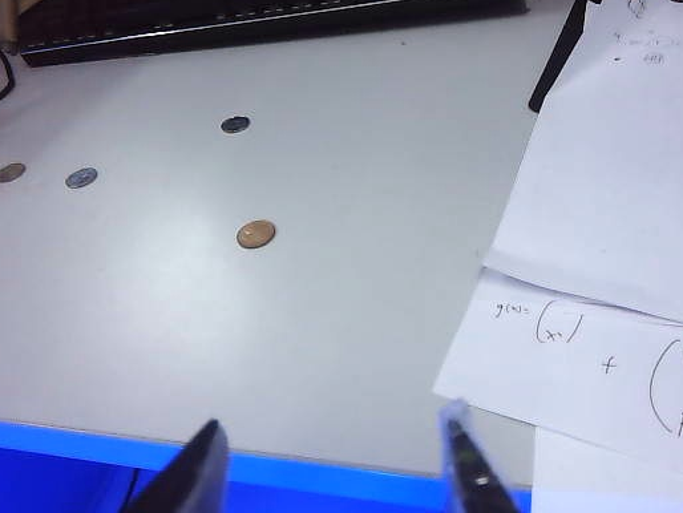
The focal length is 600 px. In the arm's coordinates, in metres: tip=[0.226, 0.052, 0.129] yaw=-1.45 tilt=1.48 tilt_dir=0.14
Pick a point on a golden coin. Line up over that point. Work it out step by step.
Golden coin: at (255, 233)
Going straight down, the gripper lands: below the picture
Gap right in the picture: about -0.084 m
Gap up in the picture: about 0.186 m
Picture right, in the arm's axes = (cos(yaw), sin(yaw)) = (cos(-1.45), sin(-1.45)) = (0.121, -0.993)
Picture up, in the arm's axes = (-sin(yaw), cos(yaw)) = (0.993, 0.121)
Move = gap right * picture right + gap up * picture up = -0.084 * (0.121, -0.993) + 0.186 * (0.993, 0.121) = (0.175, 0.106) m
Goal = tip + move = (0.226, 0.052) + (0.175, 0.106) = (0.401, 0.158) m
Distance to move = sqrt(0.175^2 + 0.106^2) = 0.205 m
Lined up before moving (within 0.02 m)? 0.205 >= 0.02, so no
